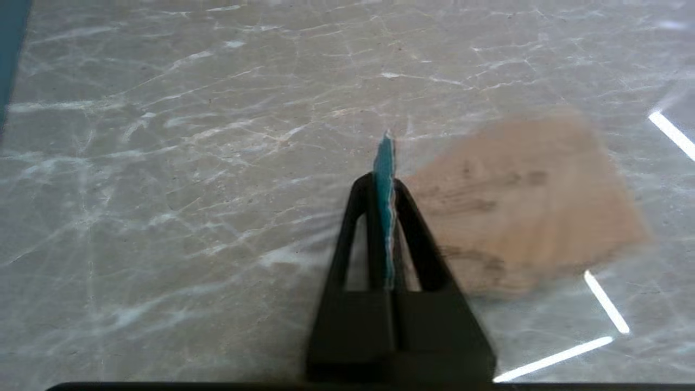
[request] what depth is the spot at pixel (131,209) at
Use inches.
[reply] Roughly 6.1 in.
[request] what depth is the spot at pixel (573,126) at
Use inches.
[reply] Roughly 6.9 in.
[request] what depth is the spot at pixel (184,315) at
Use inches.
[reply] Roughly 5.0 in.
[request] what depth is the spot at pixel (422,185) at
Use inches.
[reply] Roughly 6.2 in.
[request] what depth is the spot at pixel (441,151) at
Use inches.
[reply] Roughly 6.6 in.
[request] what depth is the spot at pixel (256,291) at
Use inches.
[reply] Roughly 5.2 in.
